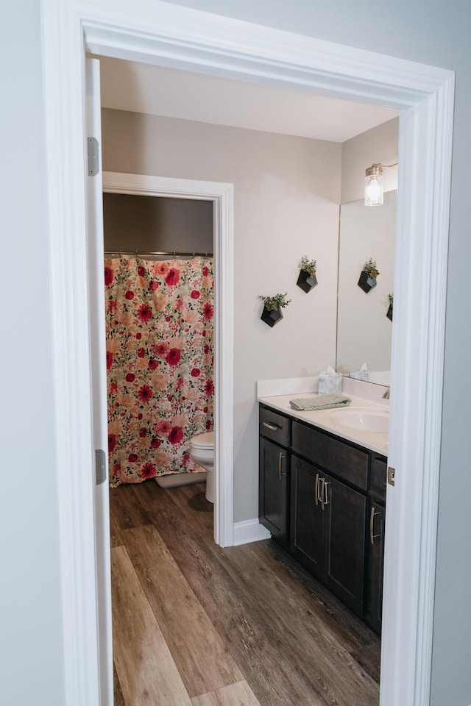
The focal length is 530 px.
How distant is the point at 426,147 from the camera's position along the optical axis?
4.88ft

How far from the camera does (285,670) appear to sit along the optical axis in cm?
216

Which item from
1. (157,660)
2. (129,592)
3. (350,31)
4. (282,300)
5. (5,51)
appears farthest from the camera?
(282,300)

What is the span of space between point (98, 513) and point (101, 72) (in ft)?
6.25

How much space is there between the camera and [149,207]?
4434mm

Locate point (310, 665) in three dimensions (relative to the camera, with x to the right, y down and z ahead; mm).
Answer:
(310, 1286, 2180)

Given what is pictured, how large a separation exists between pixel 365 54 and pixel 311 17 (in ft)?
0.55

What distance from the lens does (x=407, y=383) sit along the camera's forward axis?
5.19 ft

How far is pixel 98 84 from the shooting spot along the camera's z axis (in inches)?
47.4

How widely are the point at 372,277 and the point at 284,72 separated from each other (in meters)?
1.93

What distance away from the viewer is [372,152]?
3029 millimetres

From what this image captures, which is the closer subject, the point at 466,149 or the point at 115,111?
the point at 466,149

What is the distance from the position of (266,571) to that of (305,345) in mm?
1357

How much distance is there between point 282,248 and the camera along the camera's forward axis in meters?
3.22

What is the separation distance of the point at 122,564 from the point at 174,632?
69 cm

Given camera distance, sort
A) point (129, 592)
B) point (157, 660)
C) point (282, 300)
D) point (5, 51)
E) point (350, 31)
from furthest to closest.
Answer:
point (282, 300), point (129, 592), point (157, 660), point (350, 31), point (5, 51)

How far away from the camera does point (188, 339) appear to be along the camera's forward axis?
4422mm

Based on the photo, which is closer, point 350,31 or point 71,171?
point 71,171

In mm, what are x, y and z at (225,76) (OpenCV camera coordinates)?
(-25, -692, 1324)

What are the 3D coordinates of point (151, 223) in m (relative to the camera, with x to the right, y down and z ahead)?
(-0.71, -1.08, 4.45)

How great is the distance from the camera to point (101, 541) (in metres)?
1.26

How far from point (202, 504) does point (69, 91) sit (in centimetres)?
325

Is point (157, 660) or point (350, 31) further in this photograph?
point (157, 660)
